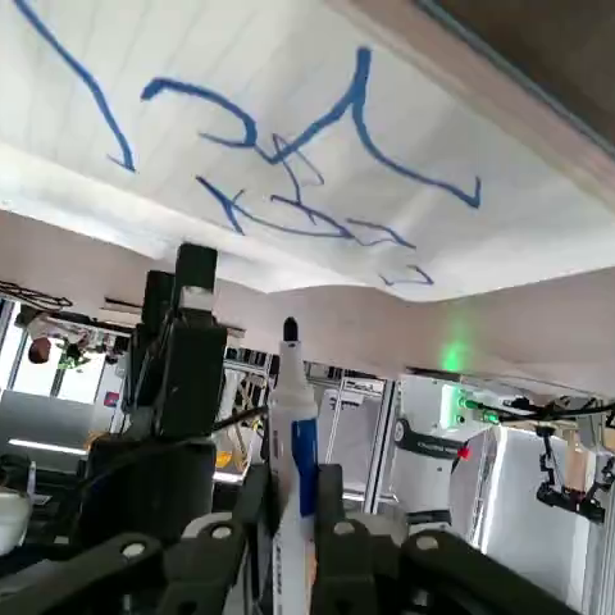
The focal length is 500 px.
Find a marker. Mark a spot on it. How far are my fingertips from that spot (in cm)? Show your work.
Where the fingertips would meet: at (298, 483), depth: about 15.6 cm
Marker: at (294, 413), depth: about 14.2 cm
Ahead = object depth - fingertip depth = 14.2 - 15.6 = -1.4 cm
Right of the fingertips: about -0.1 cm
Down from the fingertips: about -2.5 cm
Total distance = sqrt(ahead^2 + right^2 + down^2) = sqrt((-1.4)^2 + (-0.1)^2 + (-2.5)^2) = 2.9 cm
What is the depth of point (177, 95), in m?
0.118
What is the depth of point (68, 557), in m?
0.234
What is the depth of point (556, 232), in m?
0.150
